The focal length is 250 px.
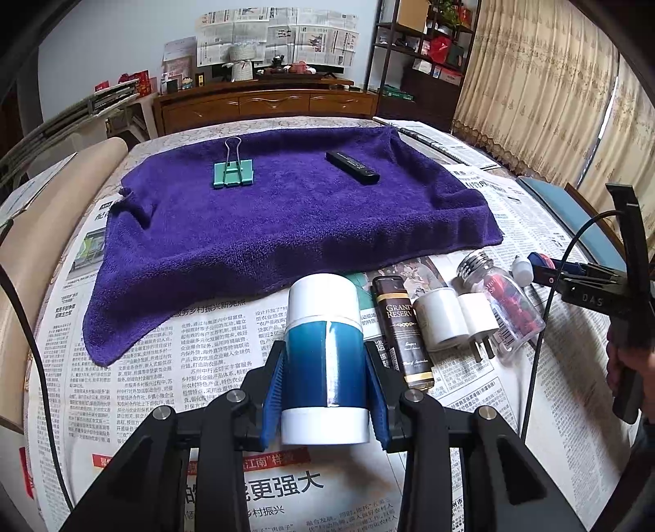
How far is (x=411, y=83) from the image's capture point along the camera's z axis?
180.6cm

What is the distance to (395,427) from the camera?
0.063 metres

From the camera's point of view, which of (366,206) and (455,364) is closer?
(455,364)

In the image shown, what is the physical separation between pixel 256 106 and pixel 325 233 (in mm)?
1974

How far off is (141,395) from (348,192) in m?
0.242

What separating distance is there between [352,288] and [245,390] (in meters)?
0.062

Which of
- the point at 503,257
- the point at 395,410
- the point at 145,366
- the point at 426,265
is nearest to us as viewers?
the point at 395,410

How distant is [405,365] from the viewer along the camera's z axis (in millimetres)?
129

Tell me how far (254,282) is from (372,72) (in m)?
2.665

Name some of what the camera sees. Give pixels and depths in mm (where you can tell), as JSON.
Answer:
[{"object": "clear bottle", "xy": [503, 303]}, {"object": "white plug", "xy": [477, 319], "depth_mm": 133}, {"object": "purple towel", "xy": [286, 213], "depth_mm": 208}, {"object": "black stick", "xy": [352, 167], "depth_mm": 256}, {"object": "green binder clip", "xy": [232, 172], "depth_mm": 227}, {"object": "white roll", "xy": [440, 323], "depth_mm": 130}]

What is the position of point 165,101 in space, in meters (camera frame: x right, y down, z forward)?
(-1.176, -1.366, 1.217)

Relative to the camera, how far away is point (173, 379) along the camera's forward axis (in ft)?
0.381

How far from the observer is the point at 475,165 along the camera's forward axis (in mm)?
383

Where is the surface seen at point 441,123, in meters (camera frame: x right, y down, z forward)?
(1.281, -1.750, 2.102)

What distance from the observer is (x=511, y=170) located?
5.708 ft

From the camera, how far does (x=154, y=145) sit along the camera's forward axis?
13.36 inches

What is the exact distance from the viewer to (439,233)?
0.608ft

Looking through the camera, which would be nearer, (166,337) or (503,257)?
(166,337)
